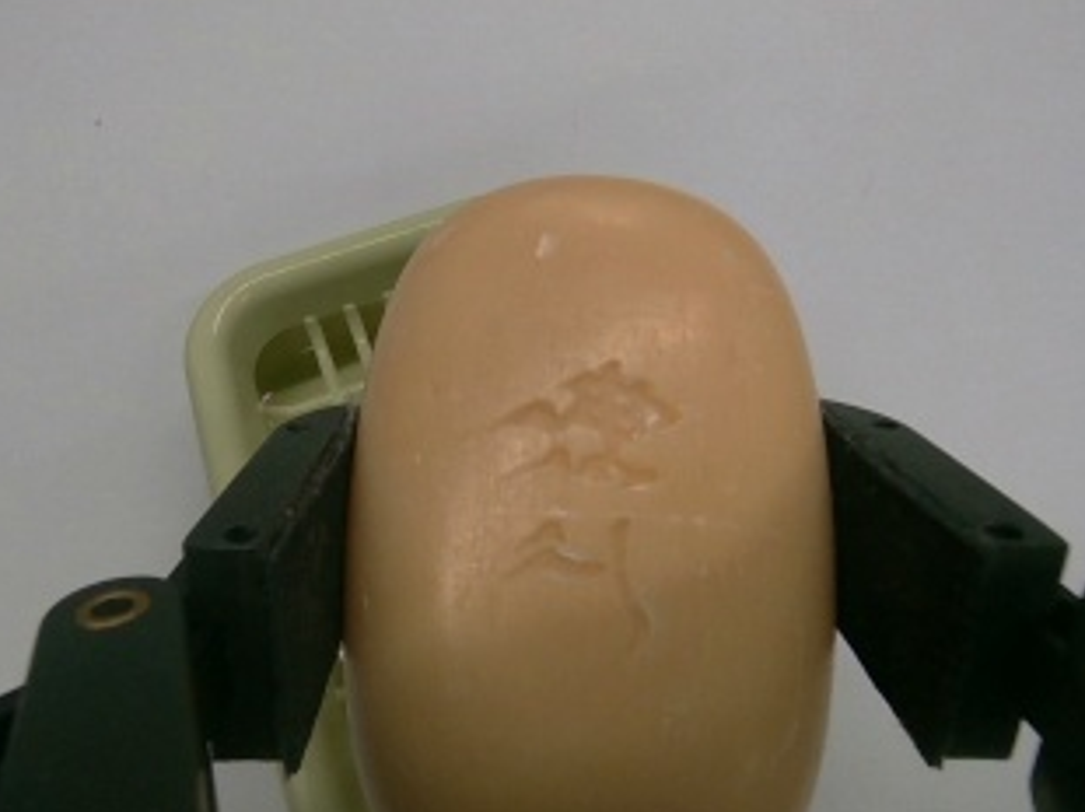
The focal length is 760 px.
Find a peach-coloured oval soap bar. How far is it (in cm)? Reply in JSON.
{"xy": [589, 603], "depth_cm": 7.1}
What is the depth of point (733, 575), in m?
0.073
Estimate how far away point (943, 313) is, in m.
0.183
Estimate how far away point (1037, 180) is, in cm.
19.9
